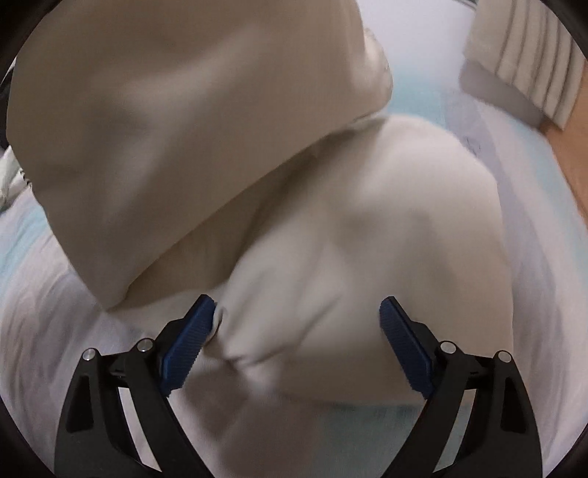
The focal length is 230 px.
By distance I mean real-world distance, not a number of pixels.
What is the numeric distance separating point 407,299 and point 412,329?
4.7cm

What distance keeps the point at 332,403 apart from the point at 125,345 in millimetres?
139

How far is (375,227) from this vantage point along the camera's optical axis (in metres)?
0.14

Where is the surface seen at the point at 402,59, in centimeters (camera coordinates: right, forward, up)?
(39.1, 57.2, 67.7)

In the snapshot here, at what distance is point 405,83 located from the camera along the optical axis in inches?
18.66

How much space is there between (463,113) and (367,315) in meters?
0.62

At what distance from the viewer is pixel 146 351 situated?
6.1 centimetres

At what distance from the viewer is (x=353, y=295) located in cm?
12.6

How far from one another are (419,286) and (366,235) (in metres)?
0.05

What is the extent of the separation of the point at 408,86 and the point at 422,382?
2.205ft

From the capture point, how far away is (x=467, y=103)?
1.465ft

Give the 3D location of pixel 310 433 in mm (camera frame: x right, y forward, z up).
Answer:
(7, 93, -109)

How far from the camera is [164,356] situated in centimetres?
6.2

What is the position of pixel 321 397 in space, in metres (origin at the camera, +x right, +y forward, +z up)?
(0.013, 0.103, -0.088)

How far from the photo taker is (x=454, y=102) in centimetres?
43.7

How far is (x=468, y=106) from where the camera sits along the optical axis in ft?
1.42

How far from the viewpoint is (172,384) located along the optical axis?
0.190ft
